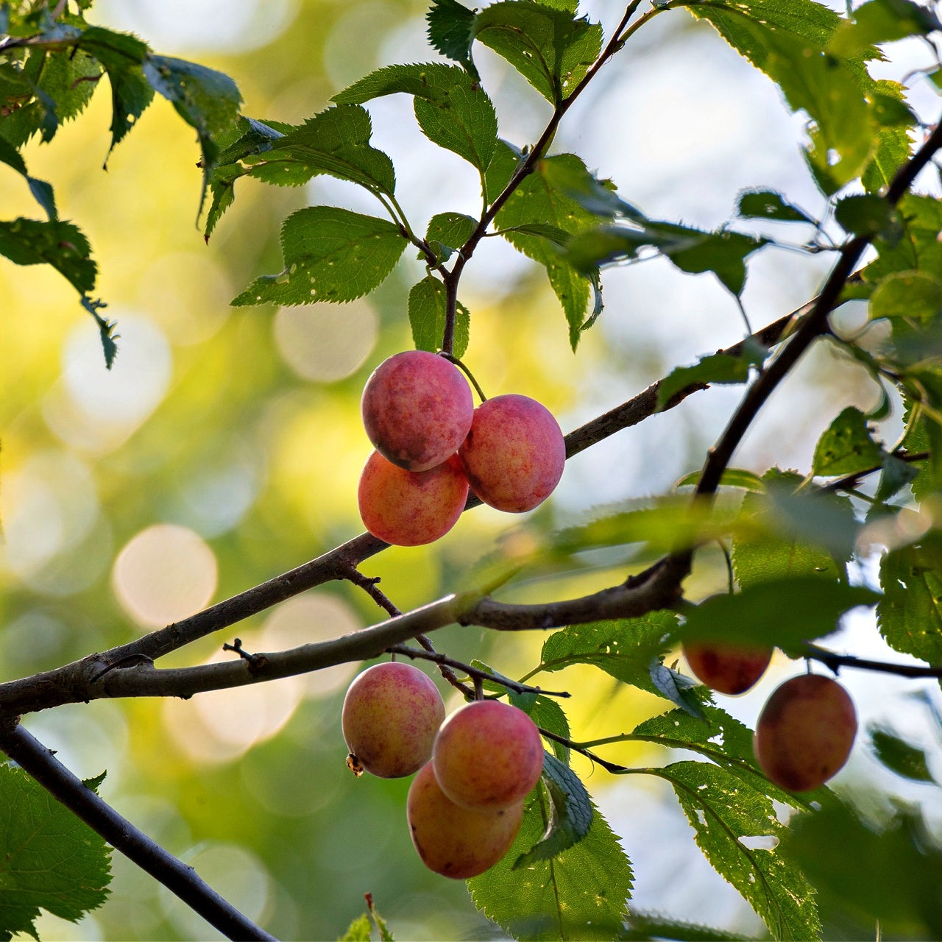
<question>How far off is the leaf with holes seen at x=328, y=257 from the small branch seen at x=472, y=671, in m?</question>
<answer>0.135 m.</answer>
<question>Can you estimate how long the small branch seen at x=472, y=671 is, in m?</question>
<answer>0.044 m.</answer>
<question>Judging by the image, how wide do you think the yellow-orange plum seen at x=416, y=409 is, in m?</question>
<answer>0.028 m.</answer>
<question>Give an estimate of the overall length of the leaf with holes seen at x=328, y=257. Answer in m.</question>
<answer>0.051 m.</answer>
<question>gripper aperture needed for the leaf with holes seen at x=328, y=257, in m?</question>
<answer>0.029 m.</answer>
